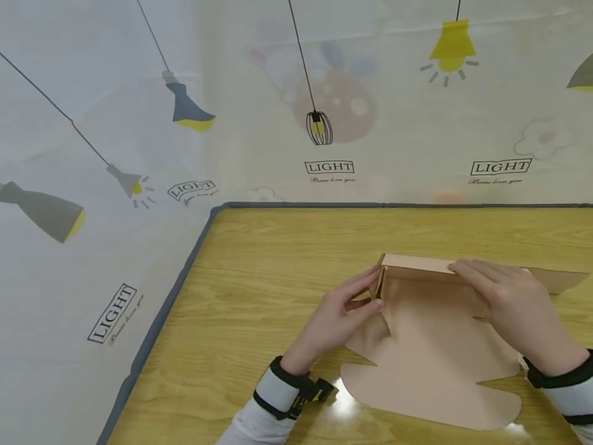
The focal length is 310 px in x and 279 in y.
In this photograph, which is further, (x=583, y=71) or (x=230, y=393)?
(x=230, y=393)

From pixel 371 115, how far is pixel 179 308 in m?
0.51

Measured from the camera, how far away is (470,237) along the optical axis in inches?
21.19

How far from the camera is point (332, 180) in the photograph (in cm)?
60.1

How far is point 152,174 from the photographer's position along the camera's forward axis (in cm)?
57.8

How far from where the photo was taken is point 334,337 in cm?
38.6

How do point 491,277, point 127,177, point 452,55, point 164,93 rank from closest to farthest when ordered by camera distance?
point 491,277, point 452,55, point 164,93, point 127,177

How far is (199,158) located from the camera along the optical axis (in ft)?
1.91

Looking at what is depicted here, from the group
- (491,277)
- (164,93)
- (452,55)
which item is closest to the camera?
(491,277)

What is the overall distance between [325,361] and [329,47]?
19.53 inches

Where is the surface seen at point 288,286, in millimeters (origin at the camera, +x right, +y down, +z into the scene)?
(-12, 131, 581)

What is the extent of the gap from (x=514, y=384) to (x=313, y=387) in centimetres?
27.3

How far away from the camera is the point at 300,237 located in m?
0.65

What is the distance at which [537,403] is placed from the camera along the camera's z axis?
36.8 cm

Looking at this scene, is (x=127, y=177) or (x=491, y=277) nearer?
(x=491, y=277)

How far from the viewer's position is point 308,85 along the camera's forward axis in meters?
0.45

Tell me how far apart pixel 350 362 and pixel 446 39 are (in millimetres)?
501

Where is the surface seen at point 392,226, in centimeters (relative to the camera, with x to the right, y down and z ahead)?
(19.4, 1.0, 60.1)

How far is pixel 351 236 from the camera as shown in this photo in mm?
614

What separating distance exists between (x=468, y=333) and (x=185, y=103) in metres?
0.57

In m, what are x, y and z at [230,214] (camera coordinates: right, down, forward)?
(-0.147, -0.019, 0.733)

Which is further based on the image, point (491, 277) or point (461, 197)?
point (461, 197)

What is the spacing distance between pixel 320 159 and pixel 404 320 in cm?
33.9
